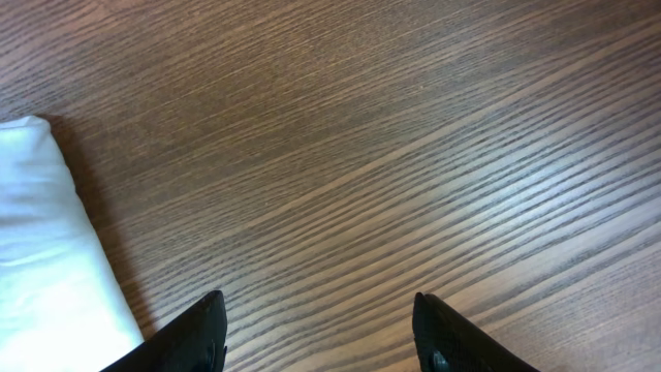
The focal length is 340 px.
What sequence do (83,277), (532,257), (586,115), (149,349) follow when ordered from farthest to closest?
(532,257)
(586,115)
(83,277)
(149,349)

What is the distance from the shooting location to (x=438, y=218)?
206 millimetres

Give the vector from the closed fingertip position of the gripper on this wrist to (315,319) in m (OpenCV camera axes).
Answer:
(-0.007, 0.052, 0.120)

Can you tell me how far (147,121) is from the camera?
0.573ft

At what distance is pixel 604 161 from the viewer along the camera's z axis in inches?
8.19

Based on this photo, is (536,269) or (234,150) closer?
(234,150)

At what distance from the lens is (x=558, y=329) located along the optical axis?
0.781 ft

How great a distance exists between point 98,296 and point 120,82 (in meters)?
0.115

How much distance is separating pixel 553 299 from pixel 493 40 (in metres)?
0.178

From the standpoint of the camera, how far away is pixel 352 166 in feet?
0.631

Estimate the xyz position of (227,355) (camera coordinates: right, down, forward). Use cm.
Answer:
(-6.4, 11.0, 21.5)

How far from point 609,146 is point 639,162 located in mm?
26

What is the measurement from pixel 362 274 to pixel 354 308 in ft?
0.081

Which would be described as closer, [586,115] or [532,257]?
[586,115]

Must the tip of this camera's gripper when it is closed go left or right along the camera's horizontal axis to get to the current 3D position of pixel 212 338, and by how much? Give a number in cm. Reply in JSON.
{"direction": "left", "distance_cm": 2.8}

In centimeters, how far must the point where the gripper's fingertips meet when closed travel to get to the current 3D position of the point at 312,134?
11.0

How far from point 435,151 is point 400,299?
0.321ft

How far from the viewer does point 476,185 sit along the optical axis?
20.3cm

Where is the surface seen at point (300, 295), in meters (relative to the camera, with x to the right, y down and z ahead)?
(-0.017, 0.069, 0.209)

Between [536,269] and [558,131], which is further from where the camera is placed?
[536,269]

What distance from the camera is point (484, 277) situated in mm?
220

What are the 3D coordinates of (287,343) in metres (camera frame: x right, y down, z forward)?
(-0.026, 0.103, 0.217)

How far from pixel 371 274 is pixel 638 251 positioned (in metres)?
0.188

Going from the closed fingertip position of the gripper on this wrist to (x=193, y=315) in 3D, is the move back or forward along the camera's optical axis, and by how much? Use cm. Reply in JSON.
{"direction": "back", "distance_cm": 2.0}

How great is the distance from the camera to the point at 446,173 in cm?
19.9

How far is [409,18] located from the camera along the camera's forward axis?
0.175 m

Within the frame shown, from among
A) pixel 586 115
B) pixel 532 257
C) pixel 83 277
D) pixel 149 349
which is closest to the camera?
pixel 149 349
